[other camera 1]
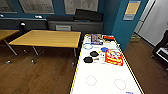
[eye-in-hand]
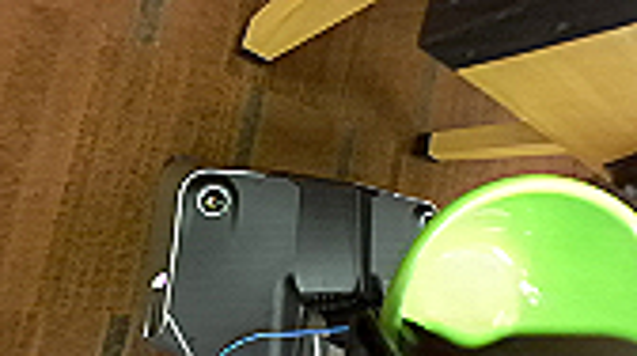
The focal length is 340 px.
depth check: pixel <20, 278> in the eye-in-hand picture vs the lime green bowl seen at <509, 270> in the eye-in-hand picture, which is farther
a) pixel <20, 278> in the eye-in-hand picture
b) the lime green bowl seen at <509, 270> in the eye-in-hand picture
a
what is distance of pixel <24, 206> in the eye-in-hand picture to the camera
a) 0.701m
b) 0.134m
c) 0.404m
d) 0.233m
a
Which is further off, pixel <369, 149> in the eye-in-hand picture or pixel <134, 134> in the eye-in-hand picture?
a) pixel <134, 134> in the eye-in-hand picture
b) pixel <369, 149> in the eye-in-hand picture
b
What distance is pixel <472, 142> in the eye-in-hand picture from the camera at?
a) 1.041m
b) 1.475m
a
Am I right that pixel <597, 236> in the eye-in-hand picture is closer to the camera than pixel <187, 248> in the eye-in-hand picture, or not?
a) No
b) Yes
b
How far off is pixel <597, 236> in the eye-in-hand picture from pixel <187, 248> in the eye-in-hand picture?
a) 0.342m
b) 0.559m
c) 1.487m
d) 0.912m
b
